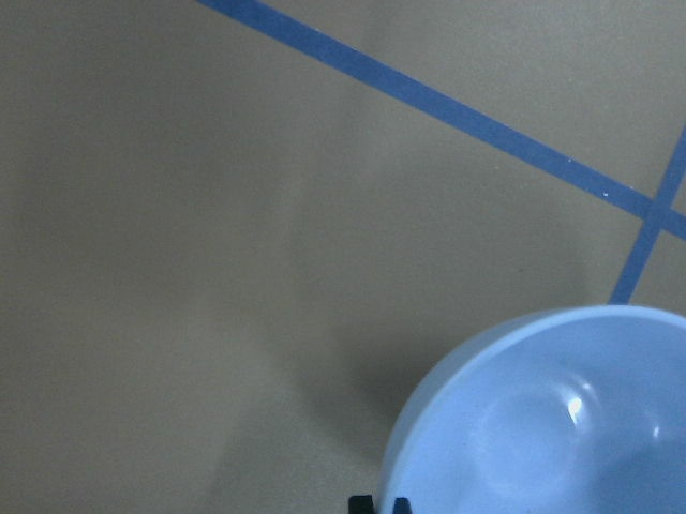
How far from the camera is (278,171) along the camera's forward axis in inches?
7.59

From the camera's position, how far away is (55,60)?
175 mm

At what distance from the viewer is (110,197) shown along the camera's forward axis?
7.22 inches

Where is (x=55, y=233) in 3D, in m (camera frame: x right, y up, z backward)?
(-0.105, 0.009, -0.182)

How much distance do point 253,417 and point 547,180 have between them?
0.158 meters

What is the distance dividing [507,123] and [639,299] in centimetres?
10.3

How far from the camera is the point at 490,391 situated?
199 mm

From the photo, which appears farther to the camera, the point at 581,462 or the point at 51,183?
the point at 581,462

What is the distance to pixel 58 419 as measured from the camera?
0.624 feet

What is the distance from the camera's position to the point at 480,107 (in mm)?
204

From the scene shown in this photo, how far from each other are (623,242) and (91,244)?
0.222 meters

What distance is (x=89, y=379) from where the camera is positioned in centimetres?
19.0

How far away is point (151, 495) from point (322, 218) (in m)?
0.132

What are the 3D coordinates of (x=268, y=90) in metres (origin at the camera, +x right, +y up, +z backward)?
(-0.028, 0.064, -0.188)

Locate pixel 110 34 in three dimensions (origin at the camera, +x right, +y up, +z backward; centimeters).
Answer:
(-8.3, 8.0, -17.7)

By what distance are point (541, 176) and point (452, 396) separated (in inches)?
3.94

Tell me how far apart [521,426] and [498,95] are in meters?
0.136

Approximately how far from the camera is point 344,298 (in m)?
0.204

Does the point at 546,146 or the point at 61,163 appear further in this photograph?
the point at 546,146

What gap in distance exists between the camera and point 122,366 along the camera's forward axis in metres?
0.192
